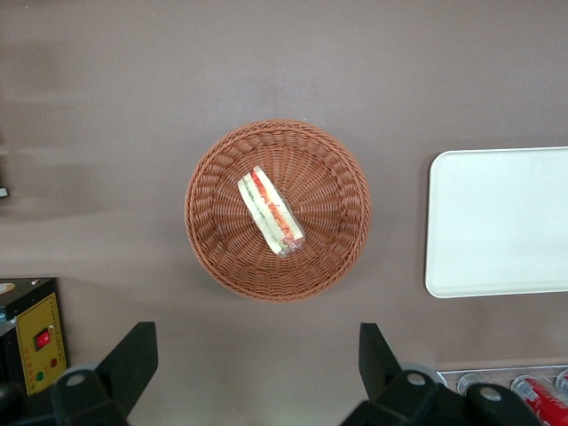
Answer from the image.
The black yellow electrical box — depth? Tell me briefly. Estimated at 547 mm.
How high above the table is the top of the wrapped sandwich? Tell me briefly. Its top is 129 mm up.
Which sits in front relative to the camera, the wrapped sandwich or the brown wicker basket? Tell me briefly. It's the wrapped sandwich.
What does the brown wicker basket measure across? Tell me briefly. Probably around 289 mm.
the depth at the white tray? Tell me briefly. 610 mm or so.
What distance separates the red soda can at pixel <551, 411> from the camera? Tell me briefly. Maybe 604 mm.
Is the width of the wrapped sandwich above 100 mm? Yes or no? No
